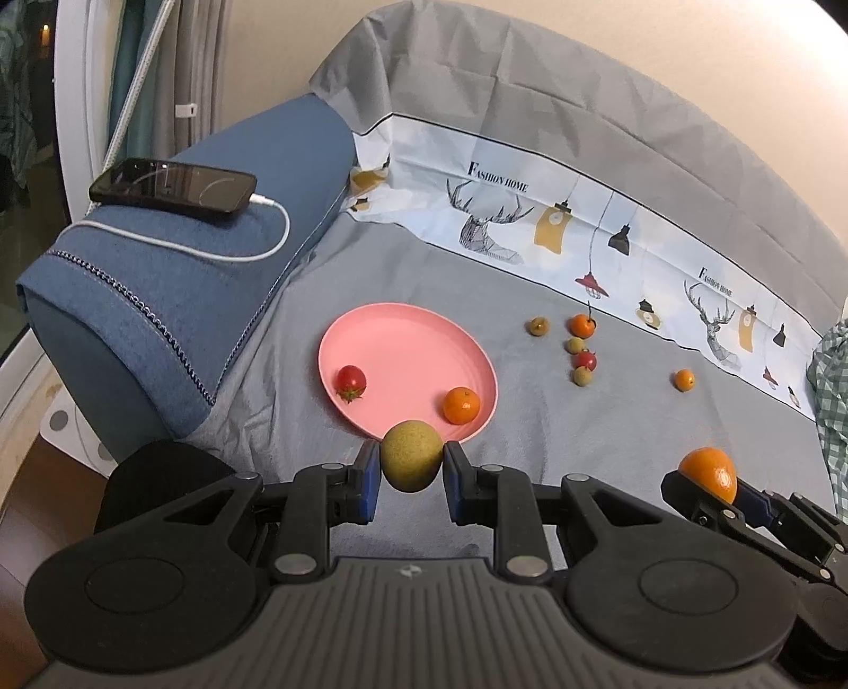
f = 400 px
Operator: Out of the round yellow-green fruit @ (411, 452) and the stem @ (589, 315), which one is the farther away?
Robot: stem
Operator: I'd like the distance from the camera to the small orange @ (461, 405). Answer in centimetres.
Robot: 40
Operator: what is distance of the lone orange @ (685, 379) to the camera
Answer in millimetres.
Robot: 568
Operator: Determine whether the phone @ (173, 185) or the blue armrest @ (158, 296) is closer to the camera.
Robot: blue armrest
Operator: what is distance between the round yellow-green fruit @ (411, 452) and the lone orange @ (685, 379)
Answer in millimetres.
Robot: 642
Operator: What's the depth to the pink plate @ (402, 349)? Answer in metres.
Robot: 0.46
